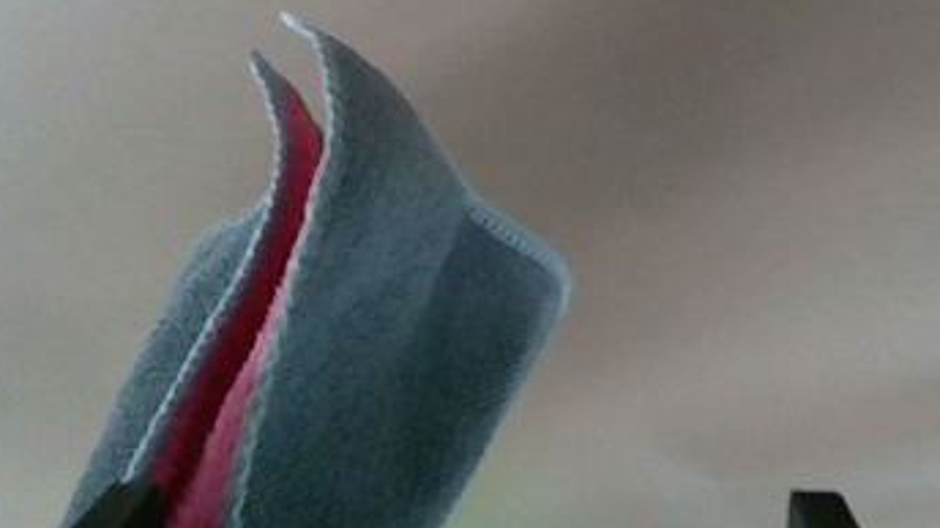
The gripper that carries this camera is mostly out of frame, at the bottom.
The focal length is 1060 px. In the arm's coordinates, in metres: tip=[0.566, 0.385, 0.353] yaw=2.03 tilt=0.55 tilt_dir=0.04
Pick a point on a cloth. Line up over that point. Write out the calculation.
Cloth: pixel (351, 332)
Spot straight below the gripper: (556, 301)
Error right in the picture ≈ -0.026 m
Error up in the picture ≈ 0.016 m (measured in the arm's xy plane; from this camera angle, the point appears below the landing spot)
Picture right, in the arm's axes = (cos(yaw), sin(yaw)) = (cos(2.03), sin(2.03)) = (-0.443, 0.896)
Picture up, in the arm's axes = (-sin(yaw), cos(yaw)) = (-0.896, -0.443)
Move = error right × picture right + error up × picture up = -0.026 × (-0.443, 0.896) + 0.016 × (-0.896, -0.443) = (-0.003, -0.030) m
Goal = tip + move = (0.566, 0.385) + (-0.003, -0.030) = (0.563, 0.355) m
Distance to move = √((-0.003)² + (-0.030)²) = 0.030 m
Already lined up (within 0.02 m)? 0.030 ≥ 0.02, so no
